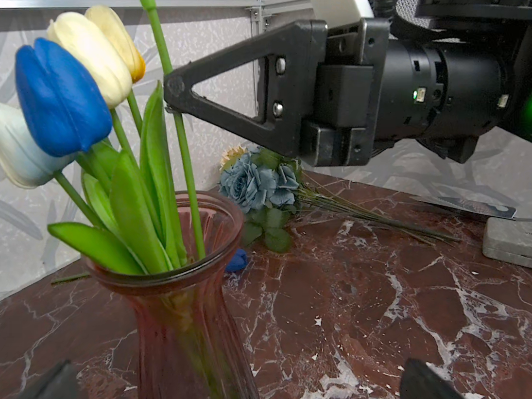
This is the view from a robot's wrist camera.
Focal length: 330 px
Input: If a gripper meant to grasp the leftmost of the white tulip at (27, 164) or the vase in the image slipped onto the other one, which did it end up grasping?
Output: The vase.
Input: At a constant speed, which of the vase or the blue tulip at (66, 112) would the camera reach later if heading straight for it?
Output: The vase.
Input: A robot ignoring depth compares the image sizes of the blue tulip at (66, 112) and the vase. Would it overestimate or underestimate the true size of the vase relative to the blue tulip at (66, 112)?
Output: Underestimate.
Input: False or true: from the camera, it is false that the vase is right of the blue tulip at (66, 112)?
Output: False.
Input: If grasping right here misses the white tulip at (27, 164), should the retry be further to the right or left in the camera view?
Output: Left.
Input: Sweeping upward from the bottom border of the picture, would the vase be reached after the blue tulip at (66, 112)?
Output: No.
